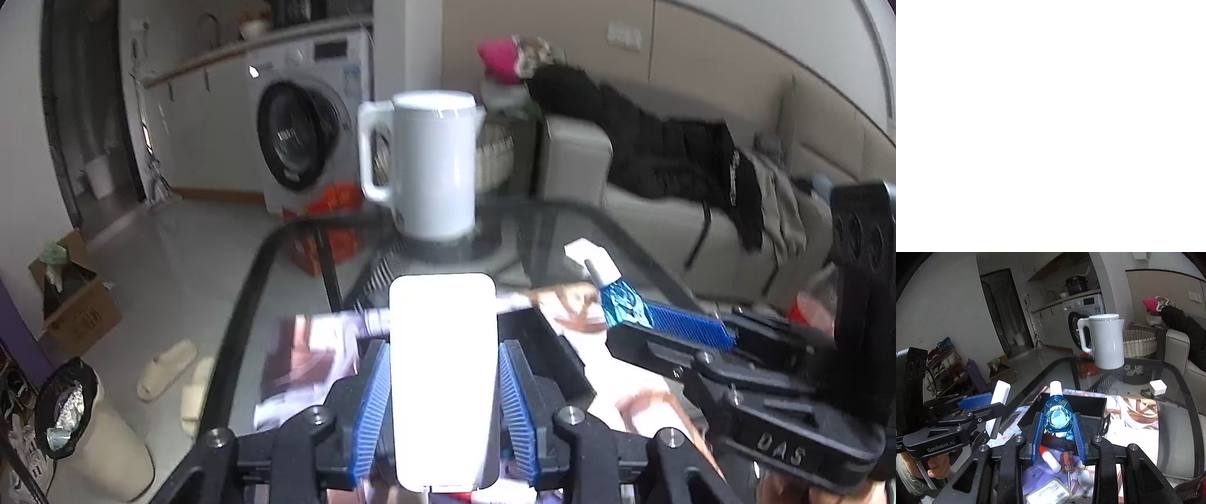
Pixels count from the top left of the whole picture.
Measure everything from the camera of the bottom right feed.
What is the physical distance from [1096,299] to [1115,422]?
1213 millimetres

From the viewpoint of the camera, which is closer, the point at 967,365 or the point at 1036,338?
the point at 967,365

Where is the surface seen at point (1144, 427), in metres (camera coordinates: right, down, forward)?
(0.225, 0.115, 0.209)

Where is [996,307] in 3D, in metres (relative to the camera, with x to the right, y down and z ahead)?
(-1.430, -1.844, 2.537)

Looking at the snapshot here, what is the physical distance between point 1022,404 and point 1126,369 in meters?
0.869

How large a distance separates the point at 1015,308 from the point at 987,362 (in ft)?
6.398

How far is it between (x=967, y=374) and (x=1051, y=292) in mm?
2236

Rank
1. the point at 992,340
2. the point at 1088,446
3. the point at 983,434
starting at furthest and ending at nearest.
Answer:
the point at 992,340 > the point at 983,434 > the point at 1088,446

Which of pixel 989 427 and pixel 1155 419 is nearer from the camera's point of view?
pixel 989 427

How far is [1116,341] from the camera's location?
1.370ft

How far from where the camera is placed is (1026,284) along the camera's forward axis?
2074 mm

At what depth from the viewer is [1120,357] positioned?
45.0cm

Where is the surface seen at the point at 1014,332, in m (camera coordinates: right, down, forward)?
(-1.029, -1.282, 3.169)

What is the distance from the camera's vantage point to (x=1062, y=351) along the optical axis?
6.977ft

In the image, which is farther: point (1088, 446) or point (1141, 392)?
point (1141, 392)

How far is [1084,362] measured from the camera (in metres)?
0.598

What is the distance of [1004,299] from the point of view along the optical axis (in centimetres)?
251.9

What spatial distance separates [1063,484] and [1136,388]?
1.030 m

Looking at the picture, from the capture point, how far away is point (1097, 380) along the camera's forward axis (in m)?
1.160

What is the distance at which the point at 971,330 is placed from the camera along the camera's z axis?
140.4cm

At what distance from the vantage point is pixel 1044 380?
586 millimetres

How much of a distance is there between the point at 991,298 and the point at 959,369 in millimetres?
2193

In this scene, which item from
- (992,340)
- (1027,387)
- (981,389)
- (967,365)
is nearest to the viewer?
(1027,387)
